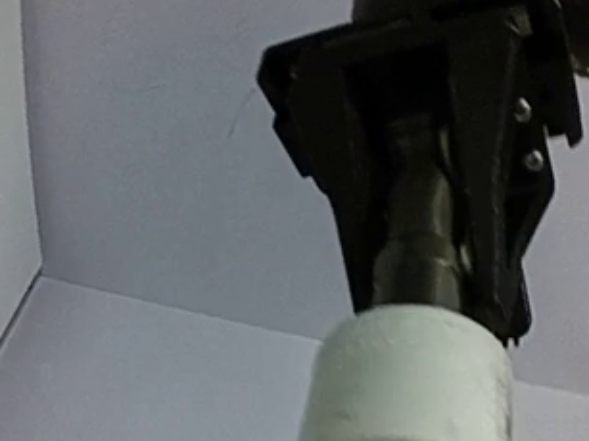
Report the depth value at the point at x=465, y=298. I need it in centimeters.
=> Its depth is about 14.9cm.
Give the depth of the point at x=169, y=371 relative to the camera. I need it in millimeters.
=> Its depth is about 896mm.
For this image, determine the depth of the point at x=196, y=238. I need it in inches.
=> Looks like 34.3in.
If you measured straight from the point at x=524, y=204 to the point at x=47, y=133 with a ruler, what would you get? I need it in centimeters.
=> Looks like 71.6cm.
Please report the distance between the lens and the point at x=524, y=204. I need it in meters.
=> 0.191m from the camera.
